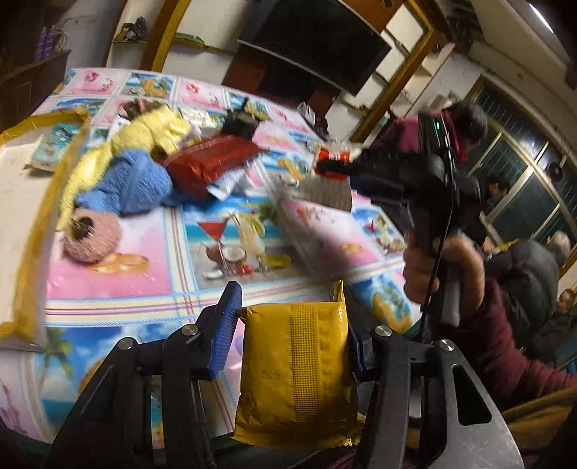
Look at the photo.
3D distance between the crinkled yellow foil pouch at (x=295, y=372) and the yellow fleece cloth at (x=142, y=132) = 25.5 centimeters
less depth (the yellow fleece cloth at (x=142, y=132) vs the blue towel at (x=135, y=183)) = The blue towel
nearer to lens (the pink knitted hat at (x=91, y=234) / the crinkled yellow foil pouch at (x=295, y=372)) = The crinkled yellow foil pouch
